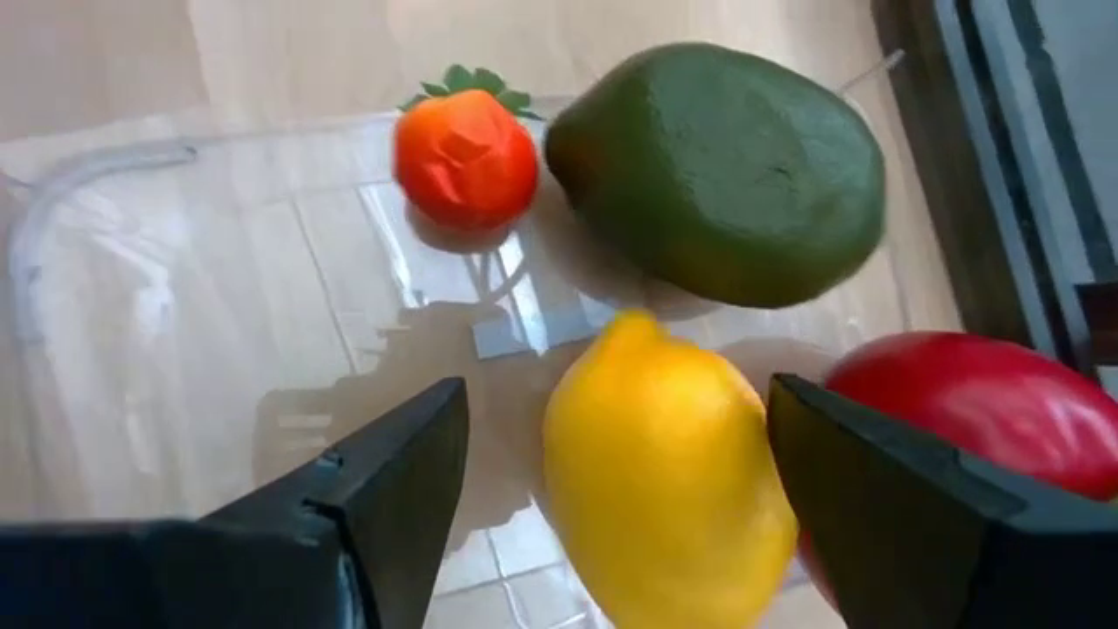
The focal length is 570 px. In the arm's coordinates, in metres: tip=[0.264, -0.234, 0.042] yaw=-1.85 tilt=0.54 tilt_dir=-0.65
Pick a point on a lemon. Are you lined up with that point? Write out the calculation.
Lemon: pixel (655, 472)
Spot straight below the gripper: (609, 413)
Offset right in the picture ≈ 0.006 m
Offset up in the picture ≈ -0.011 m
Picture right, in the arm's axes = (cos(yaw), sin(yaw)) = (cos(-1.85), sin(-1.85)) = (-0.276, -0.961)
Picture up, in the arm's axes = (-sin(yaw), cos(yaw)) = (0.961, -0.276)
Move = offset right * picture right + offset up * picture up = 0.006 * (-0.276, -0.961) + (-0.011) * (0.961, -0.276) = (-0.012, -0.003) m
Target = tip + move = (0.264, -0.234) + (-0.012, -0.003) = (0.252, -0.237) m
Distance to move = sqrt((-0.012)^2 + (-0.003)^2) = 0.012 m
Lined up (within 0.02 m)? 0.012 < 0.02, so yes
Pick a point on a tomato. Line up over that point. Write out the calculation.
Tomato: pixel (465, 156)
Spot straight below the gripper: (609, 413)
Offset right in the picture ≈ -0.028 m
Offset up in the picture ≈ 0.052 m
Picture right, in the arm's axes = (cos(yaw), sin(yaw)) = (cos(-1.85), sin(-1.85)) = (-0.276, -0.961)
Picture up, in the arm's axes = (-sin(yaw), cos(yaw)) = (0.961, -0.276)
Move = offset right * picture right + offset up * picture up = -0.028 * (-0.276, -0.961) + 0.052 * (0.961, -0.276) = (0.058, 0.013) m
Target = tip + move = (0.264, -0.234) + (0.058, 0.013) = (0.322, -0.221) m
Distance to move = sqrt(0.058^2 + 0.013^2) = 0.059 m
Lined up before the move (within 0.02 m)? 0.059 >= 0.02, so no
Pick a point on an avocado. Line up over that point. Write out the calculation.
Avocado: pixel (725, 172)
Spot straight below the gripper: (609, 413)
Offset right in the picture ≈ 0.021 m
Offset up in the picture ≈ 0.047 m
Picture right, in the arm's axes = (cos(yaw), sin(yaw)) = (cos(-1.85), sin(-1.85)) = (-0.276, -0.961)
Picture up, in the arm's axes = (-sin(yaw), cos(yaw)) = (0.961, -0.276)
Move = offset right * picture right + offset up * picture up = 0.021 * (-0.276, -0.961) + 0.047 * (0.961, -0.276) = (0.039, -0.033) m
Target = tip + move = (0.264, -0.234) + (0.039, -0.033) = (0.303, -0.267) m
Distance to move = sqrt(0.039^2 + (-0.033)^2) = 0.051 m
Lined up before the move (within 0.02 m)? 0.051 >= 0.02, so no
